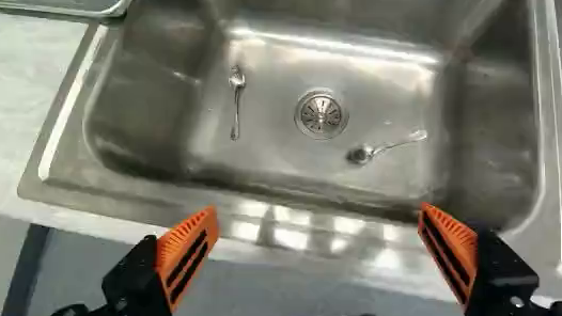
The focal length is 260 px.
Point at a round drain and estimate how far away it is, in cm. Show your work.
Location: (317, 114)
Endpoints: (303, 96), (335, 135)
Span in pixels = sqrt((335 - 303)^2 + (135 - 96)^2) = 50 px
Real span ≈ 10.4 cm
Depth = focal length * real span / span in pixels = 260 * 10.4 / 50 = 54.1 cm
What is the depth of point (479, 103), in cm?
40.3
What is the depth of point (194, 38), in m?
0.465
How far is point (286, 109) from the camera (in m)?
0.519
